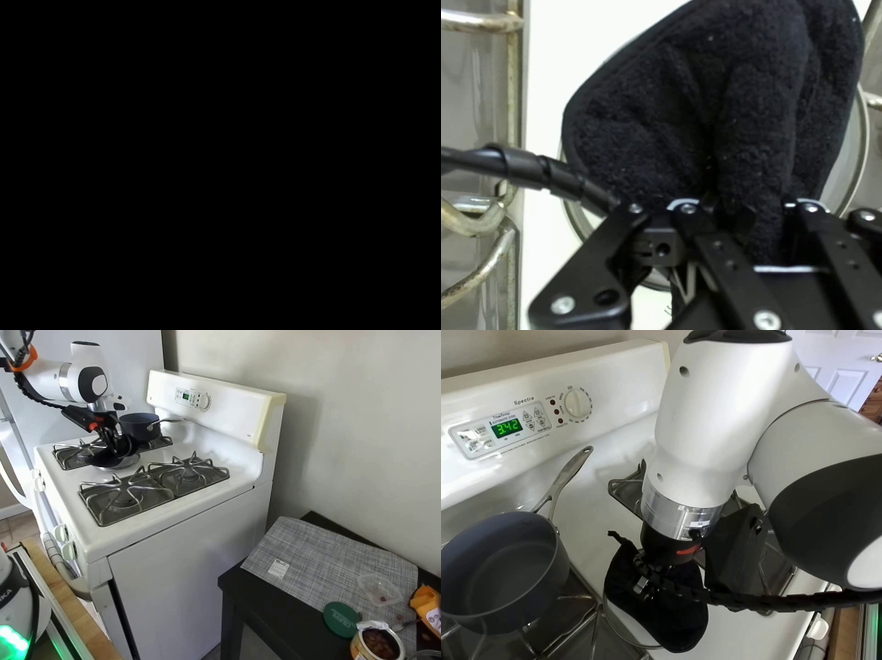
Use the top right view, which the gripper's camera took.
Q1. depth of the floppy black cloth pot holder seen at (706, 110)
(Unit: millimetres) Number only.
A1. 138

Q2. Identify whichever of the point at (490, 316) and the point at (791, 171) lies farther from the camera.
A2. point at (490, 316)

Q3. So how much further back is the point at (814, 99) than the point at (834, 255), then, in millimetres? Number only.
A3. 47

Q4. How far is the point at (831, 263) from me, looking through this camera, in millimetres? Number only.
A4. 94

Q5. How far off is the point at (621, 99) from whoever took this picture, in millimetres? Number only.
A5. 140

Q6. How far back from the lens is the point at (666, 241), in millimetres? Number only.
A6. 115

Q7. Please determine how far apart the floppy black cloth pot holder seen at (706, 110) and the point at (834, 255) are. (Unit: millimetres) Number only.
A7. 72

